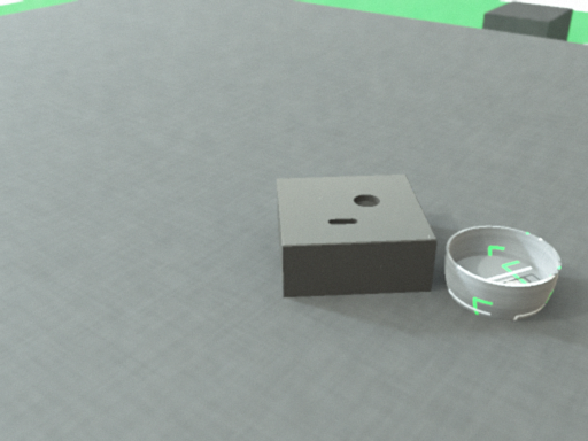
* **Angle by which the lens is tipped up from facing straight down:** 60 degrees
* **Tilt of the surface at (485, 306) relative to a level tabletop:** 78 degrees
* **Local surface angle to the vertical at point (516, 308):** 11 degrees
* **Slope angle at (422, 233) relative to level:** 1 degree
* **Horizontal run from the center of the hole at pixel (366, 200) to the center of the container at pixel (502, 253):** 7 centimetres
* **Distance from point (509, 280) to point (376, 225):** 7 centimetres
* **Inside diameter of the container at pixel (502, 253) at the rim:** 5 centimetres
